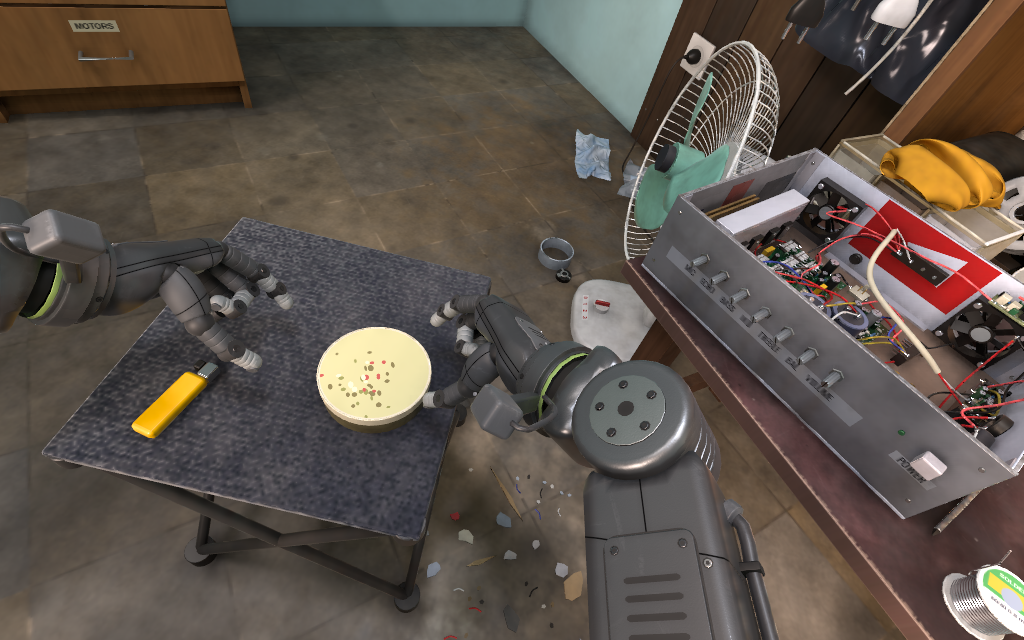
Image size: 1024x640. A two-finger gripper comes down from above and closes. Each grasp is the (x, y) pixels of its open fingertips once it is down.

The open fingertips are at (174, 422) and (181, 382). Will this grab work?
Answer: No

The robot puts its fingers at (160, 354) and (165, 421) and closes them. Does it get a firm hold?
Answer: No

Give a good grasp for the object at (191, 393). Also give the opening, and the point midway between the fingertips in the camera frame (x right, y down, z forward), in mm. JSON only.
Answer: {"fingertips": [[158, 390], [202, 409]], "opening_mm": 43, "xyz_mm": [-282, 68, 410]}

